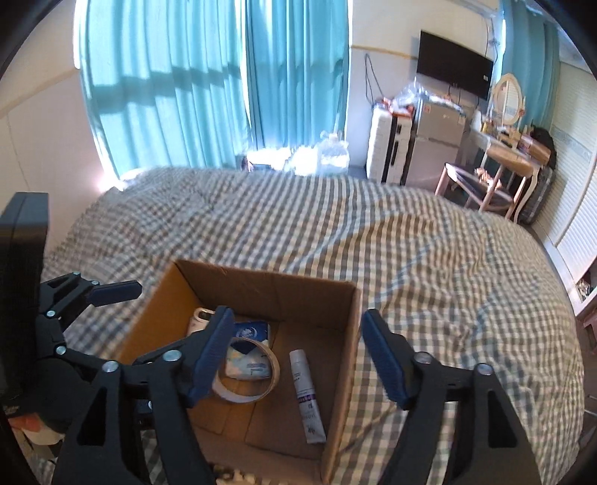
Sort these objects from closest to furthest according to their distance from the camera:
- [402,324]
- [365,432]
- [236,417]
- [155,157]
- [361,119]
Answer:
[365,432]
[236,417]
[402,324]
[155,157]
[361,119]

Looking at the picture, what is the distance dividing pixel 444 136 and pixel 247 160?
1.705 meters

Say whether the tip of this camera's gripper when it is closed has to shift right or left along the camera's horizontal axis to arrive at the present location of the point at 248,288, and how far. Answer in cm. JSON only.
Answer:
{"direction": "left", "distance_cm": 5.7}

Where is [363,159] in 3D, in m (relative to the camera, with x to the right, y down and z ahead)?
(0.616, -0.863, 2.005)

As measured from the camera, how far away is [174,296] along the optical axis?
0.823 feet

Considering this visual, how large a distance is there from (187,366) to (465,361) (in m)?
0.326

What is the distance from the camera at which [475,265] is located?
35.3 cm

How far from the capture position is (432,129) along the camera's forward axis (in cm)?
132.6

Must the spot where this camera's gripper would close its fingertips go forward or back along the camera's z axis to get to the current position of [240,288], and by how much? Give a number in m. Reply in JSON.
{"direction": "forward", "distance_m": 0.128}

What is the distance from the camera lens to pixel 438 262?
0.346 meters

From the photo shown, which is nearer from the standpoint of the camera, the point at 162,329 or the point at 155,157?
the point at 162,329

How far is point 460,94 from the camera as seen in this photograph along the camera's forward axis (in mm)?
1271

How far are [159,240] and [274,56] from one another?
203.5 cm

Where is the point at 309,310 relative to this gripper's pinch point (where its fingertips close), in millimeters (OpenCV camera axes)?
(12, 32, 130)

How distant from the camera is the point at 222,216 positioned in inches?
17.16

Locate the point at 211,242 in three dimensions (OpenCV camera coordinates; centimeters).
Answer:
(-15.7, -1.5, 39.7)

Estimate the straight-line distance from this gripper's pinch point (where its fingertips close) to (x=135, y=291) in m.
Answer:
0.164

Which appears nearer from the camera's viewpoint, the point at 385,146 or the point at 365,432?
the point at 365,432

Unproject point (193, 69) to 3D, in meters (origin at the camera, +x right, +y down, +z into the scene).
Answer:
(-0.646, -1.116, 0.976)

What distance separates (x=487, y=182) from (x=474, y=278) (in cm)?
127.8

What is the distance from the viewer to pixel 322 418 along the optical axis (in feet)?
0.689

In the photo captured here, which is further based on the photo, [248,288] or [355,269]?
[355,269]

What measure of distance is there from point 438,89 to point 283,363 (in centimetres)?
219.1

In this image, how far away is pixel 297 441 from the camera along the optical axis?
0.193 meters

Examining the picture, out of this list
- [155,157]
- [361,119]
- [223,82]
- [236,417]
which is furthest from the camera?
[361,119]

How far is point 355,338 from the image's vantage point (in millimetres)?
178

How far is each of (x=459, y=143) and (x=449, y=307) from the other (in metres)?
1.741
